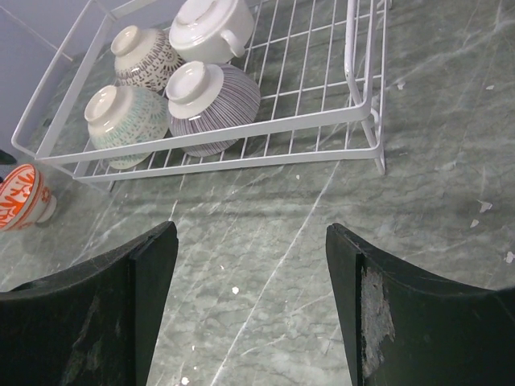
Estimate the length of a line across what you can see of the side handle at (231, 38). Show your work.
True size ≈ 3.3 cm
Edges: (225, 30), (242, 55)
Size in pixels = √((242 - 225)² + (55 - 30)²) = 30 px
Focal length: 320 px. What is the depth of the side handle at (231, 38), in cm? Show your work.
Depth = focal length × true size / size in pixels = 320 × 3.3 / 30 = 35.2 cm
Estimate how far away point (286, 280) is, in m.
0.29
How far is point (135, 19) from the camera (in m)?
0.65
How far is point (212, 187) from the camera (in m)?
0.39
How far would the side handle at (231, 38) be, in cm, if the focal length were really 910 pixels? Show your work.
Depth = focal length × true size / size in pixels = 910 × 3.3 / 30 = 100.1 cm
